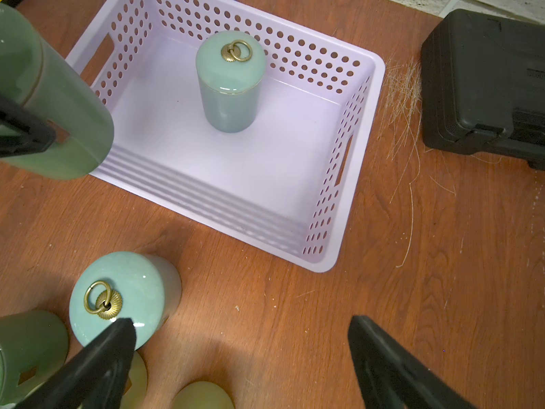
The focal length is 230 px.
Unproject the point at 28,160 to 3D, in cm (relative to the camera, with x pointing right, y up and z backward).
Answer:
(-16.3, 2.7, -13.2)

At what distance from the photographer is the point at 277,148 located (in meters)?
0.329

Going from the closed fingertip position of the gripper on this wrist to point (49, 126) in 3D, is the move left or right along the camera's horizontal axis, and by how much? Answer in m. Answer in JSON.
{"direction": "left", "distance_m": 0.124}

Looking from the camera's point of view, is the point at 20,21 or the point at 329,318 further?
the point at 329,318

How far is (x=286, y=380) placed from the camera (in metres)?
0.269

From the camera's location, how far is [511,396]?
312mm

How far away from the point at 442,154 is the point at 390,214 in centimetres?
12.8

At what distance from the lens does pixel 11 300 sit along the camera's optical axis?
0.750 ft

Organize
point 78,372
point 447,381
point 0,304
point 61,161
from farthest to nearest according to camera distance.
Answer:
point 447,381
point 0,304
point 61,161
point 78,372

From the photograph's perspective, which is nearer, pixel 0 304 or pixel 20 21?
pixel 20 21

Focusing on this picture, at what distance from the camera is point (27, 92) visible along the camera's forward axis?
108mm

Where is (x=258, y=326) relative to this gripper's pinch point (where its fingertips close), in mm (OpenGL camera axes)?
(-7, -86, -180)

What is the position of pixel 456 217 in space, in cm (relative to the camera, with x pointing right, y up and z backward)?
(25.3, -1.6, -35.6)

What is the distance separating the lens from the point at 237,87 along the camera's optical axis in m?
0.244

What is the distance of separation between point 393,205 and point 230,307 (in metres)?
0.255

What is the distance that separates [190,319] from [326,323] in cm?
16.3

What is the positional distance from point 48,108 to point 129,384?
0.226 metres

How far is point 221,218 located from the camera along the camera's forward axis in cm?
29.3

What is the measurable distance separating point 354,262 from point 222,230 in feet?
0.622

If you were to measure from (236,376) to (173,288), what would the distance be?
124mm

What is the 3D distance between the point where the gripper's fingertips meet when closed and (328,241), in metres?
0.150

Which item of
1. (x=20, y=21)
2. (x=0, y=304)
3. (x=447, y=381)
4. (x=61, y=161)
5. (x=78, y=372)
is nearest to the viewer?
(x=78, y=372)

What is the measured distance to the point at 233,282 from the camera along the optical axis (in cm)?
28.1

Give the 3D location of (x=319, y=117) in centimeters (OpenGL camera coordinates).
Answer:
(6.7, 12.1, -35.2)

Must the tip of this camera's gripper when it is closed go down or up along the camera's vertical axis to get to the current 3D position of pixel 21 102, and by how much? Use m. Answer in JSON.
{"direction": "up", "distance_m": 0.101}

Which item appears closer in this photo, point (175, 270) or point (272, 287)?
point (175, 270)

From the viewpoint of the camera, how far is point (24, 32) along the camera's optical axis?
10.8cm
